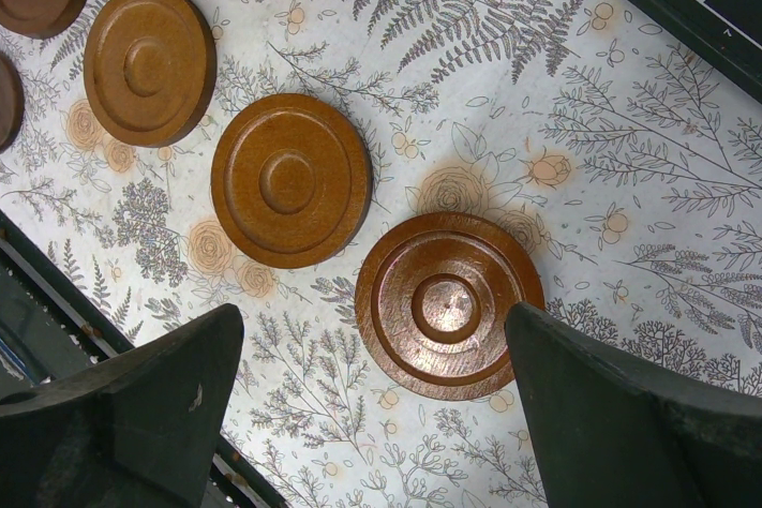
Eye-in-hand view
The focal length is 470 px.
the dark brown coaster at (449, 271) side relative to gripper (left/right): Right
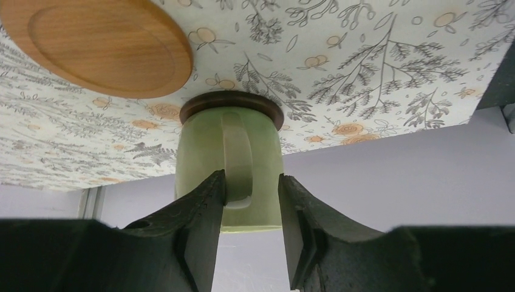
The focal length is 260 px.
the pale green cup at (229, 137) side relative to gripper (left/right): Left
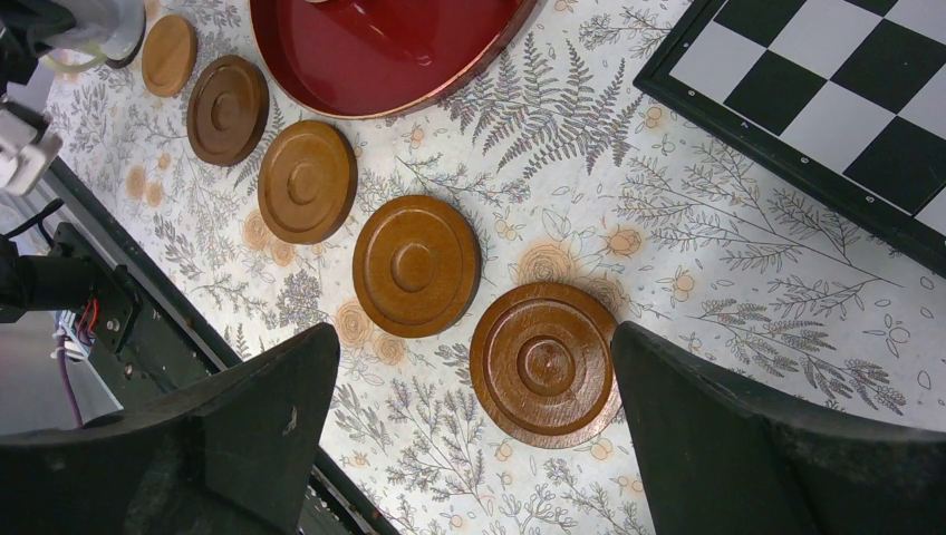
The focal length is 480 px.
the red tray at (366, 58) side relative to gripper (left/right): Left
